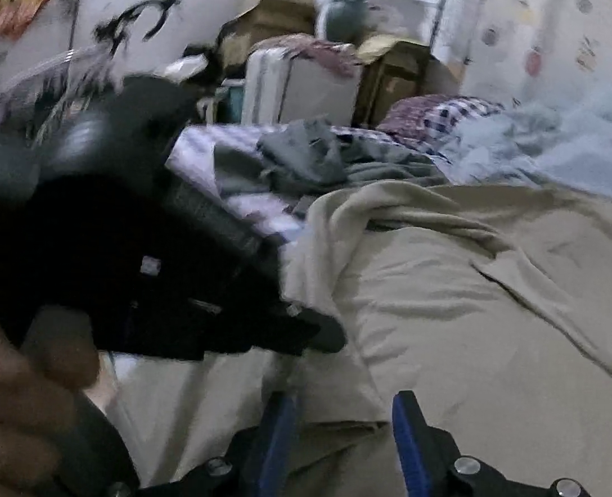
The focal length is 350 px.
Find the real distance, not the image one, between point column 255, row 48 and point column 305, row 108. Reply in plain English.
It comes to 0.438 metres.

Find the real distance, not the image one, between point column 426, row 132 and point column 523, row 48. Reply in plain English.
It comes to 0.794 metres.

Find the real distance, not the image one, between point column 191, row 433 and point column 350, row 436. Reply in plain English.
It comes to 0.103 metres.

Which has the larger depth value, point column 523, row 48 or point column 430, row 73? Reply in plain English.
Farther: point column 430, row 73

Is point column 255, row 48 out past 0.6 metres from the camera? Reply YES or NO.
YES

